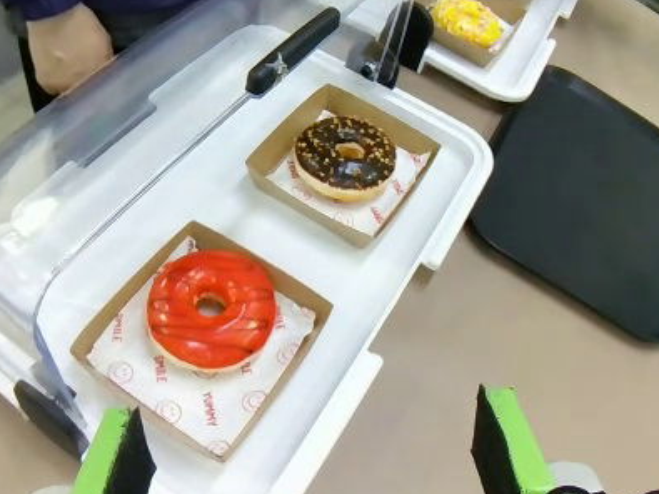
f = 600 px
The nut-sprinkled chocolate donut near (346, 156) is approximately nine centimetres in width.
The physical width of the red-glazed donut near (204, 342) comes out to nine centimetres.
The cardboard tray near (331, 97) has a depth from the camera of fifty-nine centimetres.
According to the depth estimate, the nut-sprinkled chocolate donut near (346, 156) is fifty-four centimetres from the camera.
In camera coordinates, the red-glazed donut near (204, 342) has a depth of forty-one centimetres.
